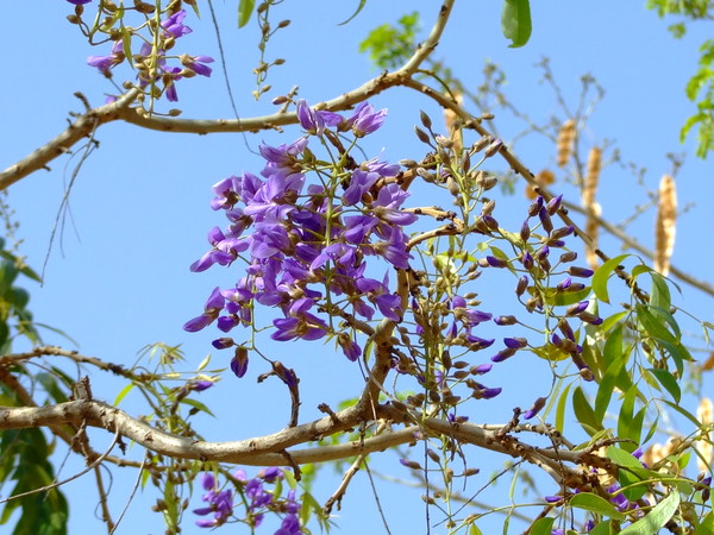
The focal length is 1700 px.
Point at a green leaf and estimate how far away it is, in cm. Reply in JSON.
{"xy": [611, 371], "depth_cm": 88.5}
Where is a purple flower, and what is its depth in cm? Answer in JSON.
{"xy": [299, 328], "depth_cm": 82.6}
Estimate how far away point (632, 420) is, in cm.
87.9
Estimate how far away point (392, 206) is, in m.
0.836
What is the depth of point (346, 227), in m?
0.829
